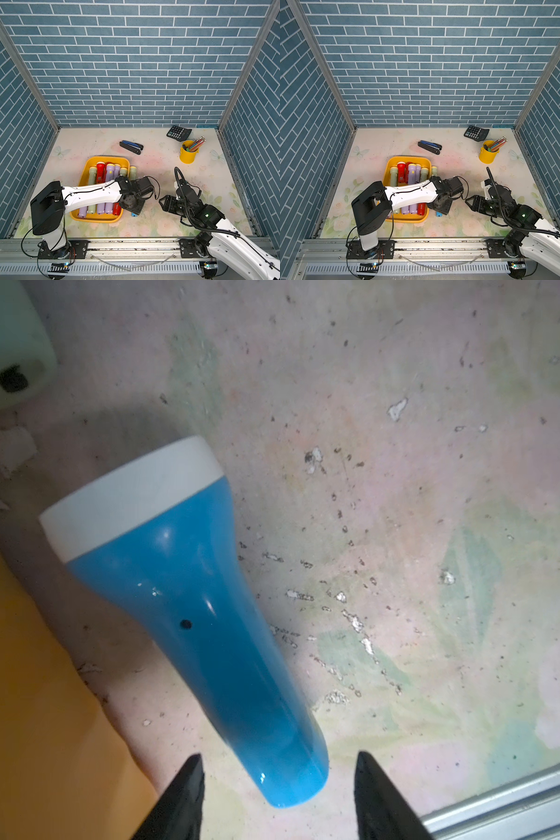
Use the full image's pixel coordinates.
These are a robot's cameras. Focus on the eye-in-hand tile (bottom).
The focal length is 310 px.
Taken left-right from the claw, the blue flashlight near (194,619) is located 22 mm left.
The forward offset of the blue flashlight near (194,619) from the gripper's fingertips along the gripper's axis is 6 mm.
In the wrist camera image, the vertical offset of the blue flashlight near (194,619) from the gripper's pointing line is 42 mm up.
